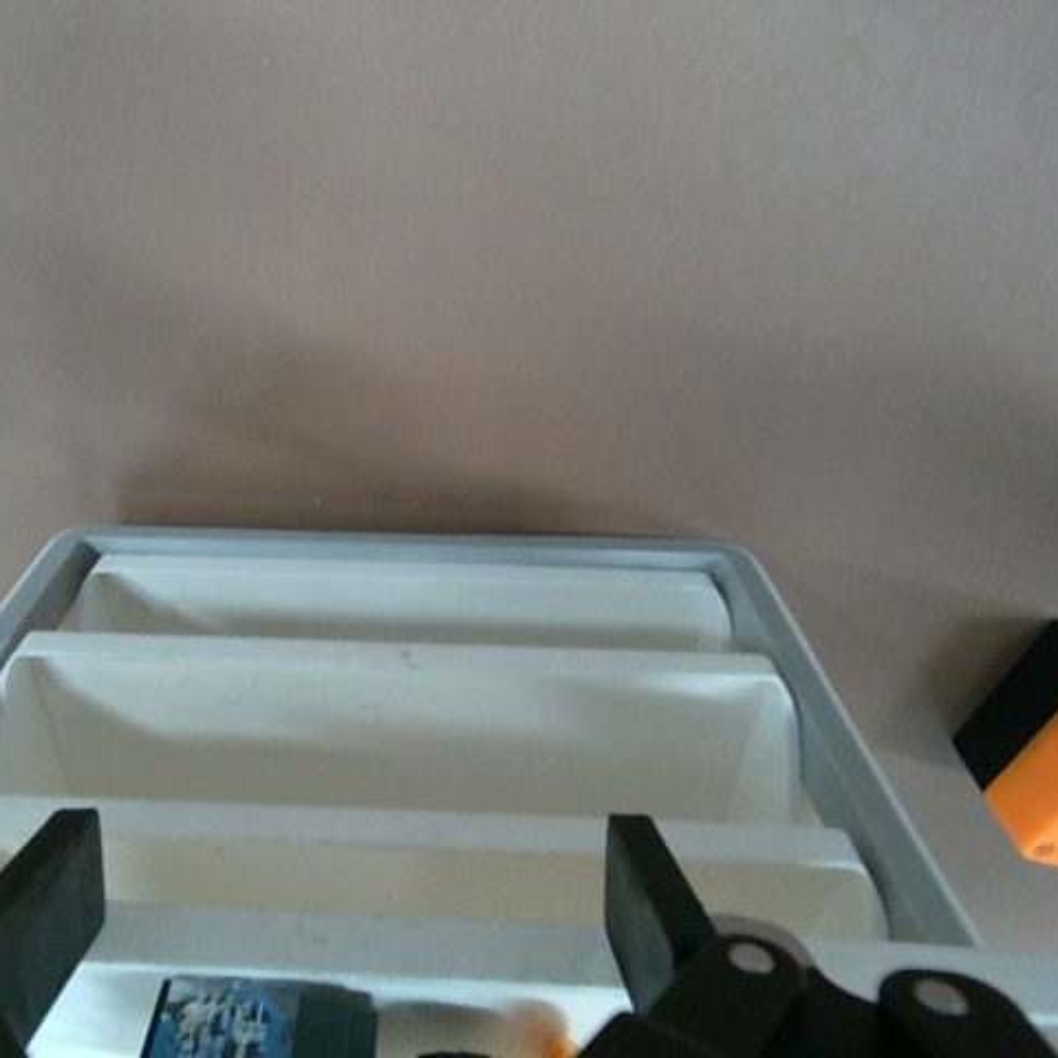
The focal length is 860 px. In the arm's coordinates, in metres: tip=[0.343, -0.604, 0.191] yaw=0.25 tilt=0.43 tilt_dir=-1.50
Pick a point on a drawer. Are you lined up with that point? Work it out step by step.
Drawer: at (358, 944)
Where the gripper would land: (418, 447)
Offset right in the image ≈ 0.000 m
Offset up in the image ≈ -0.024 m
Image right, in the arm's axes = (cos(yaw), sin(yaw)) = (cos(0.25), sin(0.25)) = (0.969, 0.247)
Image up, in the arm's axes = (-sin(yaw), cos(yaw)) = (-0.247, 0.969)
Move = offset right × image right + offset up × image up = 0.000 × (0.969, 0.247) + (-0.024) × (-0.247, 0.969) = (0.006, -0.023) m
Target = tip + move = (0.343, -0.604) + (0.006, -0.023) = (0.349, -0.627) m
Distance to move = √(0.006² + (-0.023)²) = 0.024 m
Lined up (within 0.02 m)? 0.024 ≥ 0.02, so no
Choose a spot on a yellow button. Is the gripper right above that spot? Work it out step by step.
Yellow button: at (523, 1028)
Where the gripper would land: (418, 447)
Offset right in the image ≈ 0.034 m
Offset up in the image ≈ -0.038 m
Image right, in the arm's axes = (cos(yaw), sin(yaw)) = (cos(0.25), sin(0.25)) = (0.969, 0.247)
Image up, in the arm's axes = (-sin(yaw), cos(yaw)) = (-0.247, 0.969)
Move = offset right × image right + offset up × image up = 0.034 × (0.969, 0.247) + (-0.038) × (-0.247, 0.969) = (0.042, -0.028) m
Target = tip + move = (0.343, -0.604) + (0.042, -0.028) = (0.385, -0.632) m
Distance to move = √(0.042² + (-0.028)²) = 0.050 m
Lined up (within 0.02 m)? 0.050 ≥ 0.02, so no
